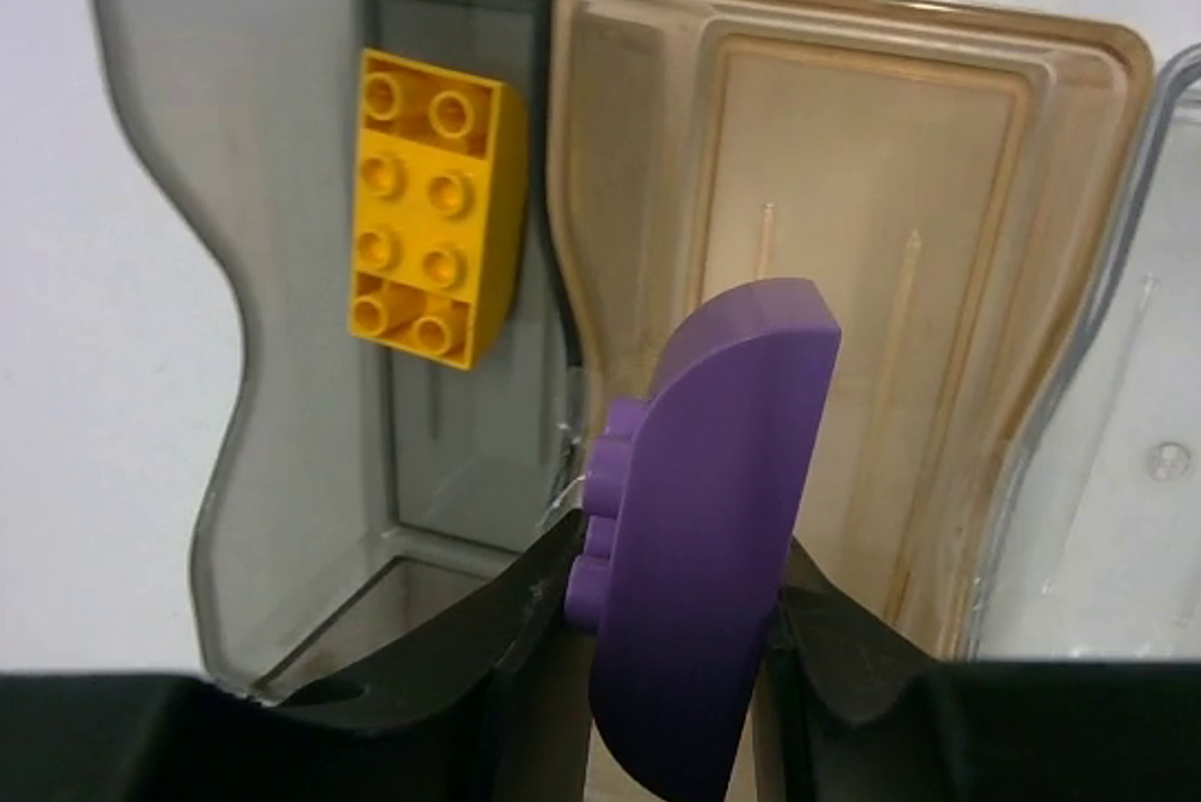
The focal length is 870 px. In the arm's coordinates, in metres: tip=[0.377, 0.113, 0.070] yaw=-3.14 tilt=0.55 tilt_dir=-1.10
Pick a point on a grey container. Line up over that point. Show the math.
Grey container: pixel (278, 449)
Spot straight below the gripper: (758, 402)
Error right in the picture ≈ -0.143 m
Error up in the picture ≈ -0.028 m
Picture right, in the arm's axes = (cos(yaw), sin(yaw)) = (cos(-3.14), sin(-3.14)) = (-1.000, -0.002)
Picture up, in the arm's axes = (-sin(yaw), cos(yaw)) = (0.002, -1.000)
Move = error right × picture right + error up × picture up = -0.143 × (-1.000, -0.002) + (-0.028) × (0.002, -1.000) = (0.143, 0.028) m
New position = tip + move = (0.377, 0.113) + (0.143, 0.028) = (0.520, 0.141) m
Distance to move = √(0.143² + 0.028²) = 0.146 m
Already lined up (within 0.02 m)? 0.146 ≥ 0.02, so no
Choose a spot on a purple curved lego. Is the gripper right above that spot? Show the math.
Purple curved lego: pixel (713, 516)
Spot straight below the gripper: (758, 402)
Error right in the picture ≈ 0.019 m, after correcting for the viewing angle (in raw pixels, the point is left of the landing spot)
Error up in the picture ≈ 0.029 m, after correcting for the viewing angle (in raw pixels, the point is below the landing spot)
Picture right, in the arm's axes = (cos(yaw), sin(yaw)) = (cos(-3.14), sin(-3.14)) = (-1.000, -0.002)
Picture up, in the arm's axes = (-sin(yaw), cos(yaw)) = (0.002, -1.000)
Move = error right × picture right + error up × picture up = 0.019 × (-1.000, -0.002) + 0.029 × (0.002, -1.000) = (-0.019, -0.029) m
New position = tip + move = (0.377, 0.113) + (-0.019, -0.029) = (0.358, 0.084) m
Distance to move = √((-0.019)² + (-0.029)²) = 0.035 m
Lined up (within 0.02 m)? 0.035 ≥ 0.02, so no
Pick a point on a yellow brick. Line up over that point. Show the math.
Yellow brick: pixel (436, 203)
Spot straight below the gripper: (758, 402)
Error right in the picture ≈ -0.065 m
Error up in the picture ≈ 0.048 m
Picture right, in the arm's axes = (cos(yaw), sin(yaw)) = (cos(-3.14), sin(-3.14)) = (-1.000, -0.002)
Picture up, in the arm's axes = (-sin(yaw), cos(yaw)) = (0.002, -1.000)
Move = error right × picture right + error up × picture up = -0.065 × (-1.000, -0.002) + 0.048 × (0.002, -1.000) = (0.065, -0.048) m
New position = tip + move = (0.377, 0.113) + (0.065, -0.048) = (0.442, 0.065) m
Distance to move = √(0.065² + (-0.048)²) = 0.081 m
Already lined up (within 0.02 m)? 0.081 ≥ 0.02, so no
